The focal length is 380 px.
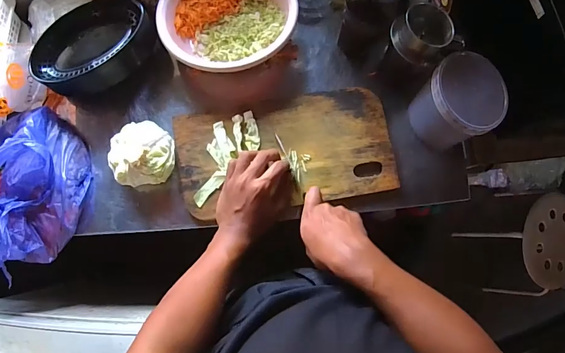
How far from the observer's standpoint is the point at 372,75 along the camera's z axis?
2.133ft

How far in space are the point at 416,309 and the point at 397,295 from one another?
2.8 cm

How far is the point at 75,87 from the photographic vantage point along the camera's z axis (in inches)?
23.74

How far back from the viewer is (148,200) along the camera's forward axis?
600 mm

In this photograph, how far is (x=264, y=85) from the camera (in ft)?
2.044

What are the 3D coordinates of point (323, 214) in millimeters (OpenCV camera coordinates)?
(55, 52, 513)

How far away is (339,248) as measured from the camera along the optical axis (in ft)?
1.489

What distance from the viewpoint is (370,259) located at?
0.437m

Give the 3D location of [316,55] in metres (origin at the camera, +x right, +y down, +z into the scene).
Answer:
(0.063, -0.215, 0.652)

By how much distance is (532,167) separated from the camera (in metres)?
0.987

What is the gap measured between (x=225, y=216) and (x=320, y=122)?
0.217 meters

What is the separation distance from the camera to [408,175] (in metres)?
0.630

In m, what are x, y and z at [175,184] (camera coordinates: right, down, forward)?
(-0.175, 0.013, 0.606)

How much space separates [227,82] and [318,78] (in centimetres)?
15.5

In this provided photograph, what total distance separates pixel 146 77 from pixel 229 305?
41.9 cm

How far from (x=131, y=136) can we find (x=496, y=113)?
55.6 centimetres

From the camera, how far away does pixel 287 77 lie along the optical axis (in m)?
0.631
